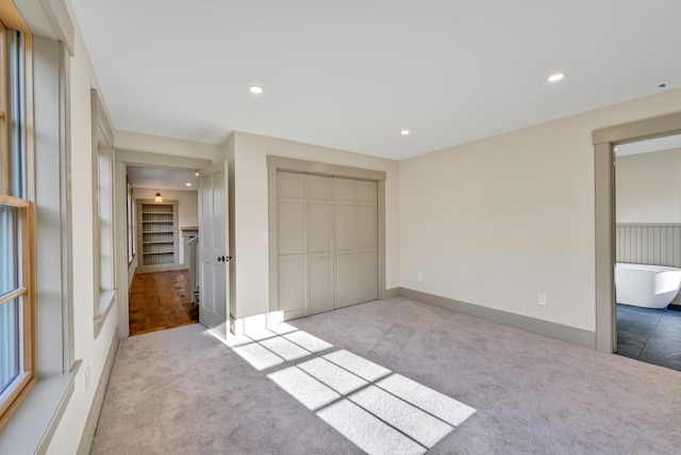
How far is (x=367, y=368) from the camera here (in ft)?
8.63

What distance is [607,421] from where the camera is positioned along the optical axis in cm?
191

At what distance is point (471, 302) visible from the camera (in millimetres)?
4055

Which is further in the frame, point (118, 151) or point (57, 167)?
point (118, 151)

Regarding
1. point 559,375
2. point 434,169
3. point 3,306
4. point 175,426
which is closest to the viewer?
point 3,306

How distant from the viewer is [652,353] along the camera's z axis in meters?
2.90

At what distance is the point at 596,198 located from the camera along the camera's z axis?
2.95 meters

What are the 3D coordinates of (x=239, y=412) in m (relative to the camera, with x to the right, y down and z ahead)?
(-0.69, 1.28, 2.03)

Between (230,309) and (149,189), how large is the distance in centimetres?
678

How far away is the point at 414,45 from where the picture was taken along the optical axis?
6.23 ft

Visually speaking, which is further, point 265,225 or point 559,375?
point 265,225

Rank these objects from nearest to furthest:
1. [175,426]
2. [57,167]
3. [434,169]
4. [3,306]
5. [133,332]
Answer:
1. [3,306]
2. [57,167]
3. [175,426]
4. [133,332]
5. [434,169]

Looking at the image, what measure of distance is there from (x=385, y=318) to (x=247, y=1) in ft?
11.9

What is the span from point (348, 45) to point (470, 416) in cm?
257

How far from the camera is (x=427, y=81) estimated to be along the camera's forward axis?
93.6 inches

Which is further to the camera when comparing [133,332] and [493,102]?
[133,332]

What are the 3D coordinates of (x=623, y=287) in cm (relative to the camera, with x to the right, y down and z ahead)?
(437, 92, 454)

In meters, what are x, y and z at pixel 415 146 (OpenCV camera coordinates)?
(1.09, -1.18, 4.29)

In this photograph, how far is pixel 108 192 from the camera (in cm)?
309

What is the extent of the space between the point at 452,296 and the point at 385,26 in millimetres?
3648

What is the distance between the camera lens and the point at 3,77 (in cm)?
111

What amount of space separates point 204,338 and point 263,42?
10.1ft

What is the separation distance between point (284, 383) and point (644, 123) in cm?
391
